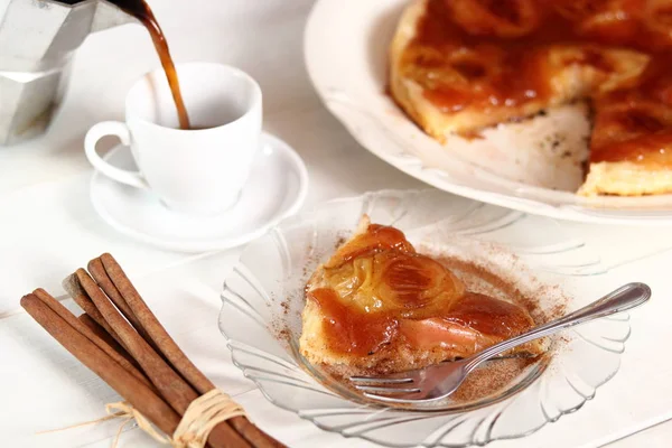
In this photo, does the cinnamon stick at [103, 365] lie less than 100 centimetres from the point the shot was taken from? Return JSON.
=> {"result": true}
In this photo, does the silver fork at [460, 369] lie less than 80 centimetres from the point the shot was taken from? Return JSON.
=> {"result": true}
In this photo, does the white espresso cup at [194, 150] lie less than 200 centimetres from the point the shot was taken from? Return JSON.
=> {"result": true}
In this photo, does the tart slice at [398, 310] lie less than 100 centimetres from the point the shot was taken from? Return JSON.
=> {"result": true}
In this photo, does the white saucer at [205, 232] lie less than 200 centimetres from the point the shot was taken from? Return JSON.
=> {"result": true}
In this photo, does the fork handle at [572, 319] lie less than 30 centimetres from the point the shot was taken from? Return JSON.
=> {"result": false}
